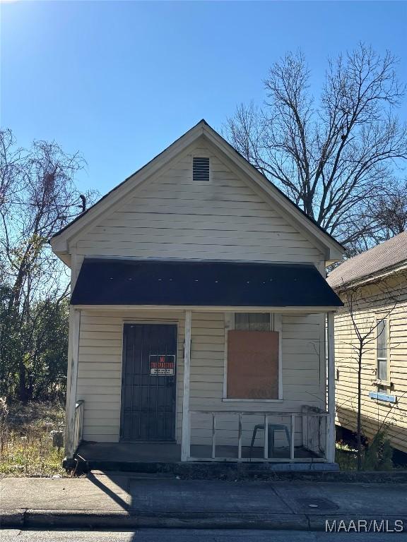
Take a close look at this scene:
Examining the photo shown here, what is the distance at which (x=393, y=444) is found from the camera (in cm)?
1107

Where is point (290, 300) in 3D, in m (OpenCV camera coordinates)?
(1.43, 0.48, 8.88)

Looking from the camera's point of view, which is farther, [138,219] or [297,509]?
[138,219]

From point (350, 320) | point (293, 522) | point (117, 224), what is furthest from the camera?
point (350, 320)

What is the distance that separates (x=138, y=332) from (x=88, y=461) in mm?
2599

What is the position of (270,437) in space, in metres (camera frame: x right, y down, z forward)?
(1.16, 2.86, 9.27)

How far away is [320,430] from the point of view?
9.42 m

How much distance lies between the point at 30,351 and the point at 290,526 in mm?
11851

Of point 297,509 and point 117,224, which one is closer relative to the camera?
point 297,509

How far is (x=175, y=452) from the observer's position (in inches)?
362

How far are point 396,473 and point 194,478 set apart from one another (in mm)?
3227

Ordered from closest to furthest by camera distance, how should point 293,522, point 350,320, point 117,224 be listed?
1. point 293,522
2. point 117,224
3. point 350,320

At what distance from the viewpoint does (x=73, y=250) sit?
9.77 metres

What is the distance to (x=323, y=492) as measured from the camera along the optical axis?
779cm

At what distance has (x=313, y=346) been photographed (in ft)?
33.2

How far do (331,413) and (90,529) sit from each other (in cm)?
427

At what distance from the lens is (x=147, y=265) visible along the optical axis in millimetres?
9766

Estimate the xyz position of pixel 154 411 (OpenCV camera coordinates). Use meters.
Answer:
(-0.91, 2.61, 10.02)

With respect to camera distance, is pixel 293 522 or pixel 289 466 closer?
pixel 293 522

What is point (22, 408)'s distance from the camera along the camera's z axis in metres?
15.3

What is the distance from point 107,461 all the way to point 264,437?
267cm

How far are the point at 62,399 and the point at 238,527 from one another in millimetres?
11218

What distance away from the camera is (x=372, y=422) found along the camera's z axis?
12602mm
